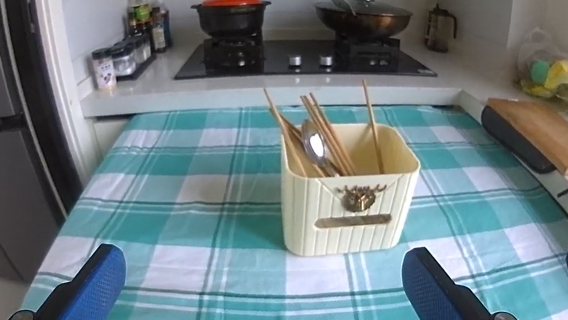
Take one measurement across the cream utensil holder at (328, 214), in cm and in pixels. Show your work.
Physical size ≈ 17.7 cm
Edges: (349, 124), (352, 252)
Size in pixels = sqrt((352 - 349)^2 + (252 - 124)^2) = 128 px
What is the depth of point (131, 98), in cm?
79.1
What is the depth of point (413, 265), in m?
0.10
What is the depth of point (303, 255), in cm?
41.5
